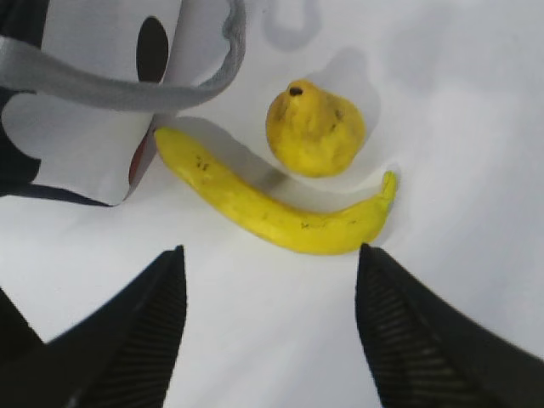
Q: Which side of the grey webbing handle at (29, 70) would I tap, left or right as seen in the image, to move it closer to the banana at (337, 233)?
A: Left
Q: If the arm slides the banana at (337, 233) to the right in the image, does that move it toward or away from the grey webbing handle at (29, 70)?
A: Away from
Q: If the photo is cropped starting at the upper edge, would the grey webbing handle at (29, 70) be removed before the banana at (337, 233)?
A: Yes
